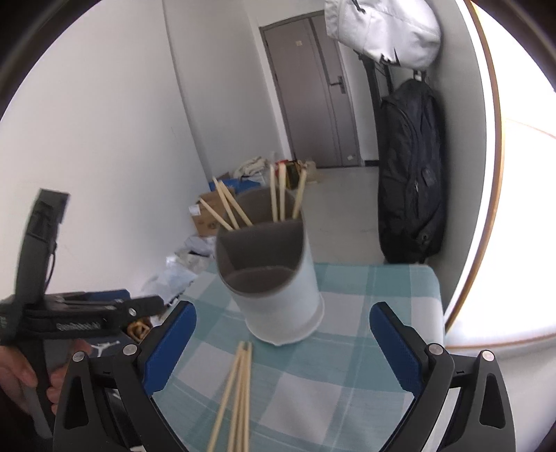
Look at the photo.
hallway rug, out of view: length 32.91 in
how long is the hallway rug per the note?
The hallway rug is 32.91 in long.
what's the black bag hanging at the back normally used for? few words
carrying belongings
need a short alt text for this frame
Wrist-camera view of pale sticks and white containers on a checked tablecloth.
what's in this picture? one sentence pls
A gripper's two black jaws reach over a table with a checked cloth, where pale sticks lie near white containers with grey insides, with bags and a grey door behind.
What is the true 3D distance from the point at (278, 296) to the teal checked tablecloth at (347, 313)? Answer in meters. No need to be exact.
0.13 meters
